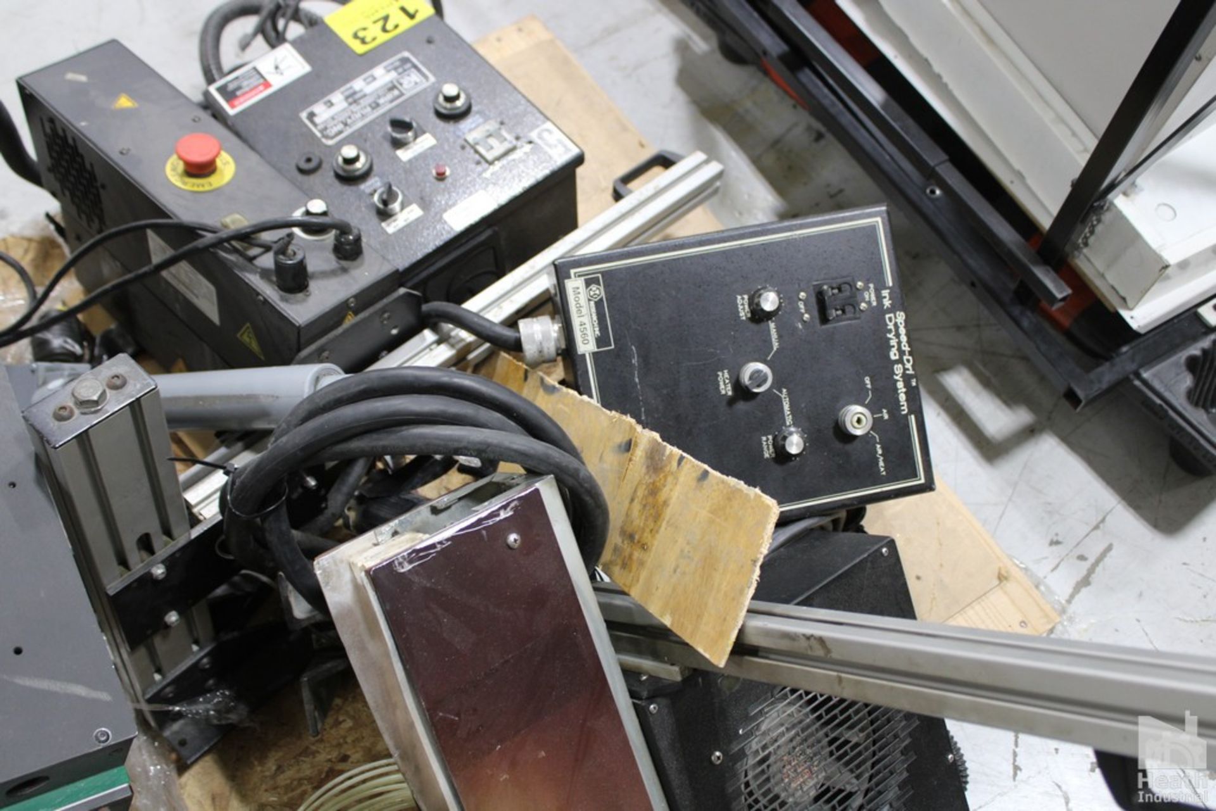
- How long is the black machine housing located at (291, 168) from one end to the other in centimeters? A rough figure will do. Just the number.
= 39
- 32 centimeters of clearance, enough for the black coiled cable located at (395, 433)? (Y/N)
= Y
- check: width of the wooden plank located at (662, 516) < 16 centimeters? (Y/N)
= Y
- Compute the real length of the wooden plank located at (662, 516). (in centimeters) A rough figure will do. Just the number.
= 23
- How far apart are the black machine housing located at (291, 168) and the black coiled cable located at (395, 433) in real space, point to point in centimeters? A rough figure will do. Just the number.
= 35
- between the black machine housing located at (291, 168) and the wooden plank located at (662, 516) which is further from camera
= black machine housing
- What's the as-the-crow-flies distance from the ventilation grille located at (73, 176) to the thick black cable located at (454, 447) in centimeters? A rough figure will do. Just the number.
= 49
